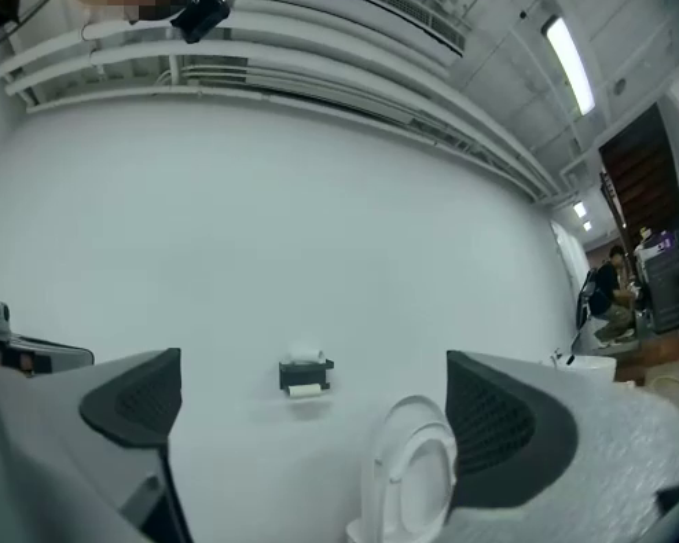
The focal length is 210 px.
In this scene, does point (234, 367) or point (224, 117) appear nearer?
point (234, 367)

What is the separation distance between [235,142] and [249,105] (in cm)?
40.0

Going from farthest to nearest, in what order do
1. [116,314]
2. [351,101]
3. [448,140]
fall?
[448,140] → [351,101] → [116,314]

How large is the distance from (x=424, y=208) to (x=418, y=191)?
0.131 metres

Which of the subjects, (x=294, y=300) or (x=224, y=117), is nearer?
(x=294, y=300)

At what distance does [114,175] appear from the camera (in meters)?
0.557

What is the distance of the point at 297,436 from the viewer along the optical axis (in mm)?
616

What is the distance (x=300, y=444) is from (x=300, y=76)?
1.857 meters

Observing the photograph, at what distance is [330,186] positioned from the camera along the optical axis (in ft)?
3.318

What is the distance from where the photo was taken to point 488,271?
1.353 meters

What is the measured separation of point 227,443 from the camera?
51.8 centimetres

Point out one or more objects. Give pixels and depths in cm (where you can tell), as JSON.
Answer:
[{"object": "holder", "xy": [305, 375], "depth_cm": 64.1}, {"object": "toilet", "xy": [407, 492]}]

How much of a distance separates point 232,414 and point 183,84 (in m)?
1.744

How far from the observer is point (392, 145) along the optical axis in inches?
54.65

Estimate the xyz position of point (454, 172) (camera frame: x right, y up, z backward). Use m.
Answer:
(1.031, 0.837, -1.641)

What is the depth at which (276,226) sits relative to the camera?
0.823 metres

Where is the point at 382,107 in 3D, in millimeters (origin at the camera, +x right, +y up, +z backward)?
(364, 1188, -1286)

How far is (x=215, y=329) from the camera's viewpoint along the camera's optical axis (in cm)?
61.4
